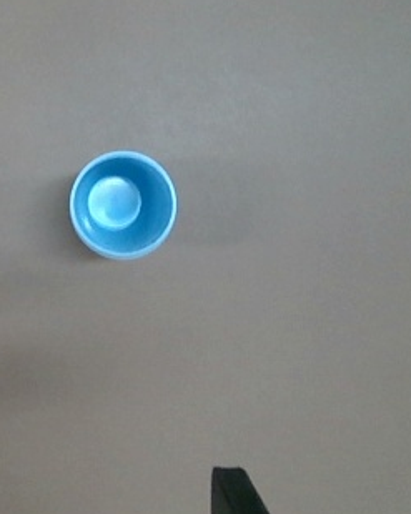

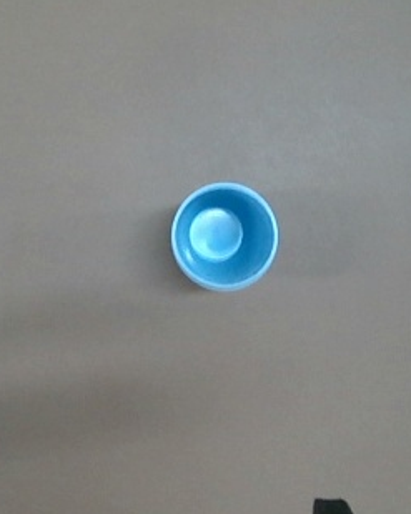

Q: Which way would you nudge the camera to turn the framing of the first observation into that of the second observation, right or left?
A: left
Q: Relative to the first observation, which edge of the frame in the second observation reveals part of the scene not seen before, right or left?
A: left
